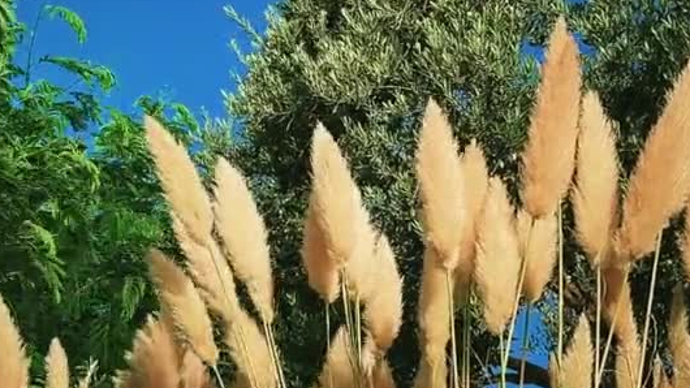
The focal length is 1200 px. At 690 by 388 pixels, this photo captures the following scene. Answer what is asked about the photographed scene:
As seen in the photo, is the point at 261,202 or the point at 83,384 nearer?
the point at 83,384

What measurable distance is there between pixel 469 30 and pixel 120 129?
9.12 ft

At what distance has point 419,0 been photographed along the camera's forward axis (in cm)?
811

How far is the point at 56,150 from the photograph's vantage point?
821 cm

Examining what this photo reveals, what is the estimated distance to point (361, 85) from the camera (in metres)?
7.56

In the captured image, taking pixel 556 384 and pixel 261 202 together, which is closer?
pixel 556 384

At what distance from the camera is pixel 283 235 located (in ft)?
25.9

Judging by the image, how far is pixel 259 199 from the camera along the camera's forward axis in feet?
26.8

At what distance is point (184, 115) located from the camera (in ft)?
30.6

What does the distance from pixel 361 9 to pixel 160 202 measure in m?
2.26

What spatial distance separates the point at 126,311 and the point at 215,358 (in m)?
5.73

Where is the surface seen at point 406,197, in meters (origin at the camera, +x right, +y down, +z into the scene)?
(0.37, 0.02, 7.12)

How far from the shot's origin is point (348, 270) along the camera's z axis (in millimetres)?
2074

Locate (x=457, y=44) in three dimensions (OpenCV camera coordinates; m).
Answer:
(0.70, -0.92, 7.41)

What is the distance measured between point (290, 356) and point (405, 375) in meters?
0.76

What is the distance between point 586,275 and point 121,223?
3129mm

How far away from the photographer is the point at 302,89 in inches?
315

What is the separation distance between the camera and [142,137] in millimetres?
8934

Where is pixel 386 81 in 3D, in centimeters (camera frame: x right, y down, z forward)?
(26, -72, 769)

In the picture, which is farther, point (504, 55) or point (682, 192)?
point (504, 55)

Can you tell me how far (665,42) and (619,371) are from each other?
5156 millimetres
